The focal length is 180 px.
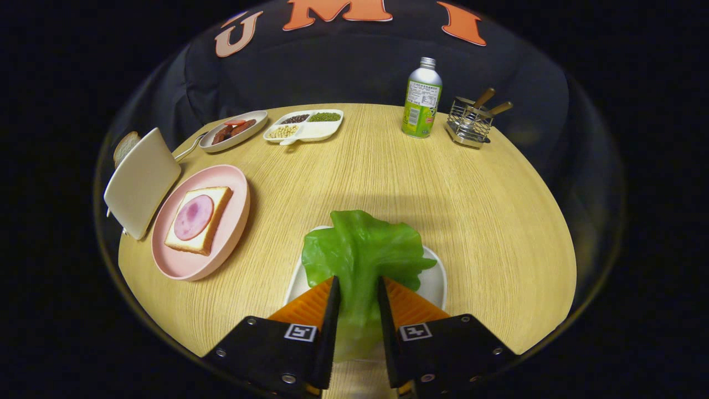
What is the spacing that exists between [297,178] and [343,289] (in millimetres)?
195

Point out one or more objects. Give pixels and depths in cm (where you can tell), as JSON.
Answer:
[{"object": "white tray", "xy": [434, 280], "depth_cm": 15.5}, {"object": "slice", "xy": [124, 147]}]

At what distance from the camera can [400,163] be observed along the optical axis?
0.276 metres

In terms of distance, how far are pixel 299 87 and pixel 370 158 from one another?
51.3 cm

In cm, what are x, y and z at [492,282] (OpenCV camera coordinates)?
(15.1, 9.9, 14.9)

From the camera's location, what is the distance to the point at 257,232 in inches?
7.73

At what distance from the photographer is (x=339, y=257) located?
0.467ft

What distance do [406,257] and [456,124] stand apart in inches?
13.12

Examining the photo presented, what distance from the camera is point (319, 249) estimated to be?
0.151 meters

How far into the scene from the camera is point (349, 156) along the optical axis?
0.947 feet

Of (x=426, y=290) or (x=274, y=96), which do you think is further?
(x=274, y=96)

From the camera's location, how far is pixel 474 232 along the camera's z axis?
7.63 inches

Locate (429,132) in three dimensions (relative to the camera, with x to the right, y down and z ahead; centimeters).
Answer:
(13.6, -16.7, 31.3)

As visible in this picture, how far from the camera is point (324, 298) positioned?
0.345ft

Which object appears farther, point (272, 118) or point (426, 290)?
point (272, 118)

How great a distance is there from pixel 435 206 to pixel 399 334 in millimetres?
191

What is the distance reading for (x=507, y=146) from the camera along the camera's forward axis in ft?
1.117

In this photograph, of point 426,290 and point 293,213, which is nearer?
point 426,290
